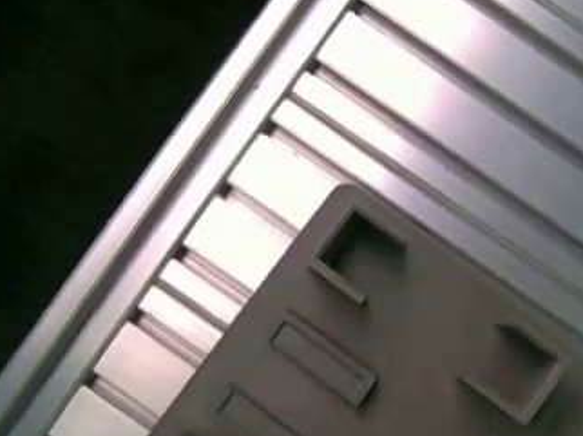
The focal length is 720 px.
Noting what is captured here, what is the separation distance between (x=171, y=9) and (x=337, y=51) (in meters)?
0.933

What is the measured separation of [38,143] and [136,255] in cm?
94.6

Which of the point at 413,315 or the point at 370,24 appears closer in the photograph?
the point at 413,315

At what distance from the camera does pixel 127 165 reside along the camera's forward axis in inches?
48.36

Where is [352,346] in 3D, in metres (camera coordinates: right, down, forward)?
(0.031, 0.065, 0.358)

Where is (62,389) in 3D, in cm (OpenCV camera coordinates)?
(-11.7, 8.9, 37.8)

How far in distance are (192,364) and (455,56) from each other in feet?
0.692

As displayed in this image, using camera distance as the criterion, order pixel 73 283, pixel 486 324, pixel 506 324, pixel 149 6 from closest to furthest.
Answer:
1. pixel 506 324
2. pixel 486 324
3. pixel 73 283
4. pixel 149 6

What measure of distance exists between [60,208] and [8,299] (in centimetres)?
17.1

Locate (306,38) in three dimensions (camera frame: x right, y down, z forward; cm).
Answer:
(0.9, -9.4, 39.0)

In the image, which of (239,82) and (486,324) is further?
(239,82)

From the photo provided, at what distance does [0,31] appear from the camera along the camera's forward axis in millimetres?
1294

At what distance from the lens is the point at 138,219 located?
385 millimetres

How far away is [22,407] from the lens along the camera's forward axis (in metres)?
0.381

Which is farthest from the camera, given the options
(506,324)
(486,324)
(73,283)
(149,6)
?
(149,6)

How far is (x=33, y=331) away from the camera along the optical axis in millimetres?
380

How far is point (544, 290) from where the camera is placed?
35.8 centimetres

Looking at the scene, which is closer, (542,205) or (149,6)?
(542,205)

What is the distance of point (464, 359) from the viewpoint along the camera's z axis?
35.0cm

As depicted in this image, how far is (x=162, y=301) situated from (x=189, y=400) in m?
0.054

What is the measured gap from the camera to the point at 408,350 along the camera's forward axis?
354mm

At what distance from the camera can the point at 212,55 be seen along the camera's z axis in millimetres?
1233

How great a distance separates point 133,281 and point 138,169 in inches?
34.05
